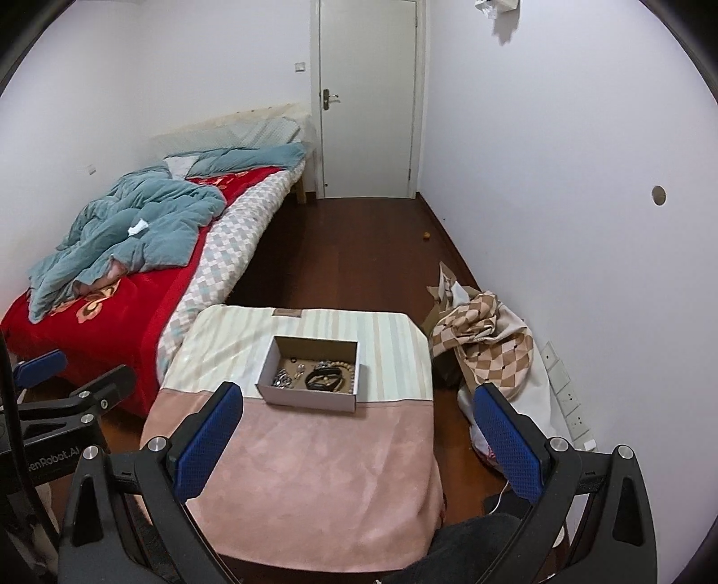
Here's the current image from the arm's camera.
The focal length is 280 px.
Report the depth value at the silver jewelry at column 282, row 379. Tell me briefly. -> 54.1 cm, roughly.
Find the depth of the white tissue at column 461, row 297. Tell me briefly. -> Approximately 109.5 cm.
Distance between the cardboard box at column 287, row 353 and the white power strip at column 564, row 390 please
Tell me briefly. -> That's roughly 83.6 cm.
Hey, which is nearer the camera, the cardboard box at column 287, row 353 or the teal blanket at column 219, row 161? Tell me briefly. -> Closer: the cardboard box
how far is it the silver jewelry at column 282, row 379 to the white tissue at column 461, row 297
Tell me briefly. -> Looks like 82.6 cm.
